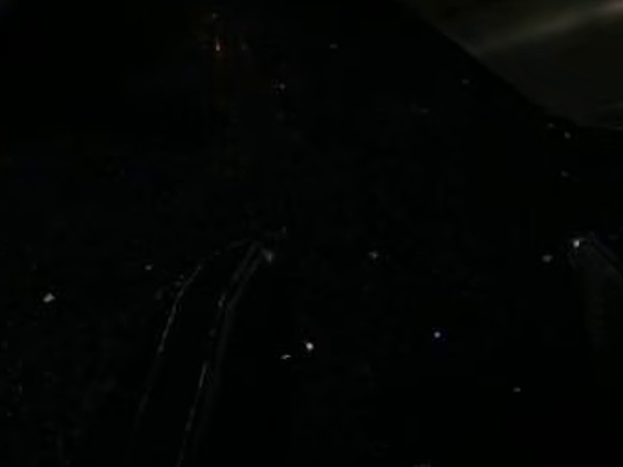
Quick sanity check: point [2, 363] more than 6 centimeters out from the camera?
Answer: yes
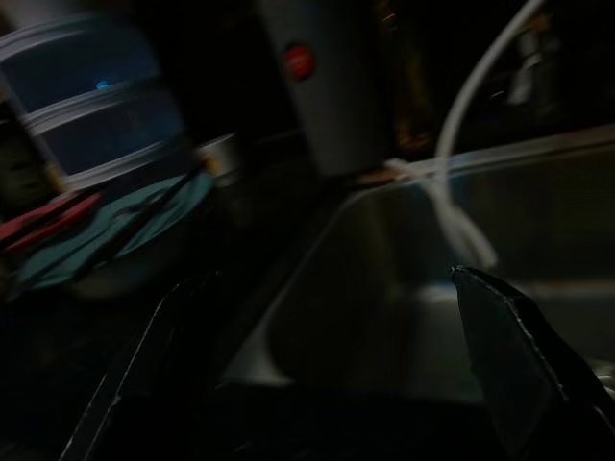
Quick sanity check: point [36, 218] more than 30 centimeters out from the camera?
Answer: yes
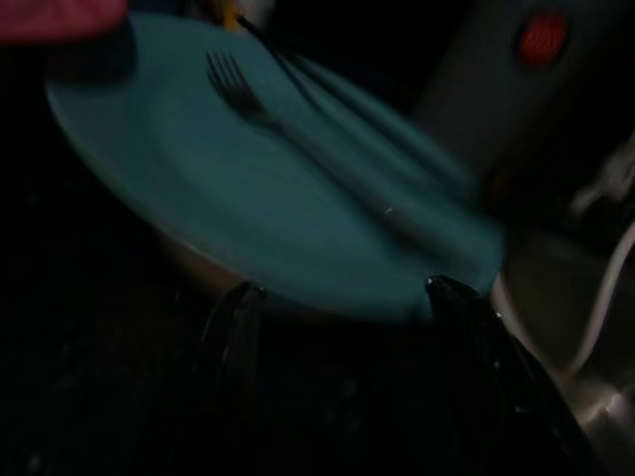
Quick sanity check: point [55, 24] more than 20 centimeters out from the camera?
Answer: no
